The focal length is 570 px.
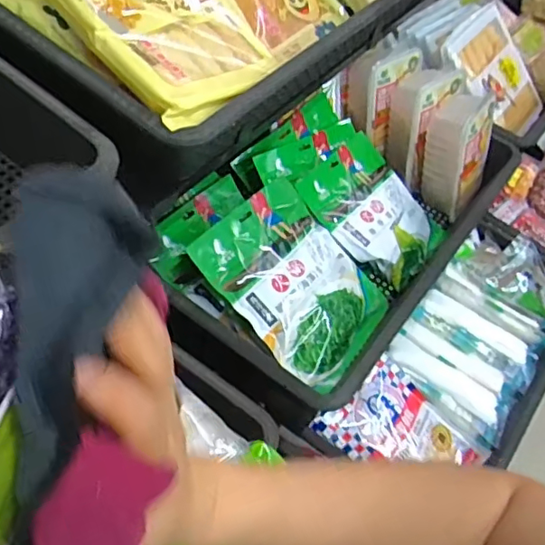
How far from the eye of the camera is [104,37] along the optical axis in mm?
523

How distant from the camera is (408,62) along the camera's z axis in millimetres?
877

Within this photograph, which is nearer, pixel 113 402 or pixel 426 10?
pixel 113 402

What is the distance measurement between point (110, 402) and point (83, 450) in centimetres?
1.8

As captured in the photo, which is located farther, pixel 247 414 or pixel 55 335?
pixel 247 414

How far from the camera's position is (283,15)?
0.737m

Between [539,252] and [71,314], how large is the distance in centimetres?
103.2

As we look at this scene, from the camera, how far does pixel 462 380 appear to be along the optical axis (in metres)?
0.943

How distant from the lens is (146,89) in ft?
1.711

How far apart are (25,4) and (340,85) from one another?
1.636 feet

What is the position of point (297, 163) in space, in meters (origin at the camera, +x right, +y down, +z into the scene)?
(0.038, -0.160, 0.843)

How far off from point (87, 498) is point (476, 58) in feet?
3.209

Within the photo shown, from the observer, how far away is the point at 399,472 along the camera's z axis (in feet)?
1.216

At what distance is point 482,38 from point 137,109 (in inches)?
28.44

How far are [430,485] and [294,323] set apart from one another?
32.5 centimetres

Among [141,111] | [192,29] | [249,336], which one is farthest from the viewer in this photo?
[249,336]

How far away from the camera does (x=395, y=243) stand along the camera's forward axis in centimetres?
81.6

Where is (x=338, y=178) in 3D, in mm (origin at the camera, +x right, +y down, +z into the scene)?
(98, -138, 844)

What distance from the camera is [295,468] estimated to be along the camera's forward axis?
0.332 metres

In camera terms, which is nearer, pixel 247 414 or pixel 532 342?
pixel 247 414

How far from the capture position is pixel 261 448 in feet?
1.900

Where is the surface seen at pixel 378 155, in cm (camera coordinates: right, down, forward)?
(16.8, -18.4, 90.2)

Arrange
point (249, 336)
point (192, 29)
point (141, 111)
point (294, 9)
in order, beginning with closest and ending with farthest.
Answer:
1. point (141, 111)
2. point (192, 29)
3. point (249, 336)
4. point (294, 9)
